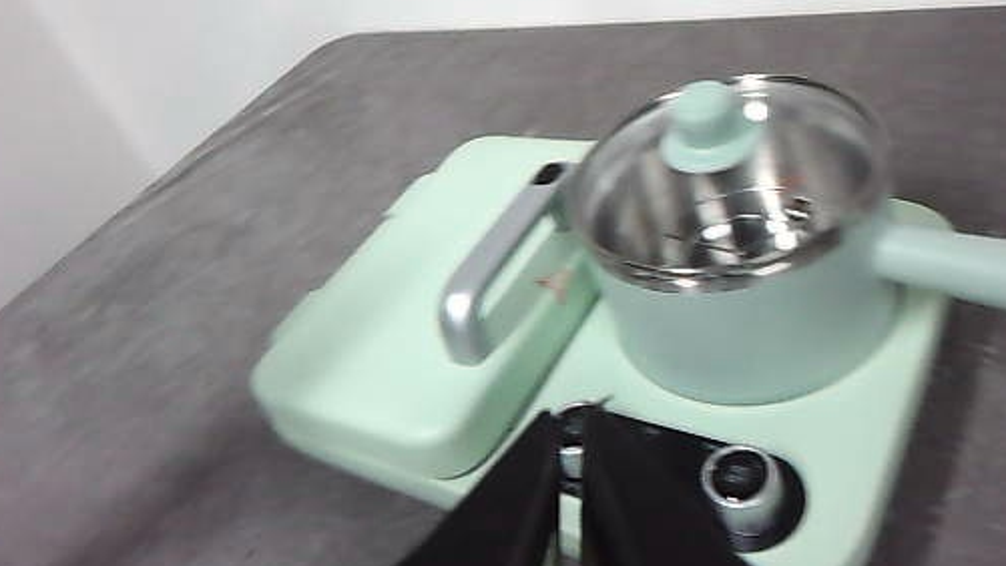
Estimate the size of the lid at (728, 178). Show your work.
Actual size ~ 15.4 cm
Opposite edges: (583, 238), (873, 120)
Apparent size = sqrt((873 - 583)**2 + (238 - 120)**2) = 313 px
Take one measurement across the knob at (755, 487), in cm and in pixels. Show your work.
Actual size ~ 3.2 cm
Opposite edges: (716, 510), (780, 473)
Apparent size = sqrt((780 - 716)**2 + (510 - 473)**2) = 74 px
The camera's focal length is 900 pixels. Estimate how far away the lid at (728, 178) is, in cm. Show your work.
Depth = focal length * actual size / apparent size = 900 * 15.4 / 313 = 44.3 cm
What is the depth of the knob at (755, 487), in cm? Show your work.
Depth = focal length * actual size / apparent size = 900 * 3.2 / 74 = 38.9 cm
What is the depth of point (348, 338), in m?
0.530
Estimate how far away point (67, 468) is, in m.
0.655
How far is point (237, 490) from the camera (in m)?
0.586
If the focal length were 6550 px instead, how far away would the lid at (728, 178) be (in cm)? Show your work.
Depth = focal length * actual size / apparent size = 6550 * 15.4 / 313 = 322.3 cm
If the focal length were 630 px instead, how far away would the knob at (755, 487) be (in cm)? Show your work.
Depth = focal length * actual size / apparent size = 630 * 3.2 / 74 = 27.2 cm
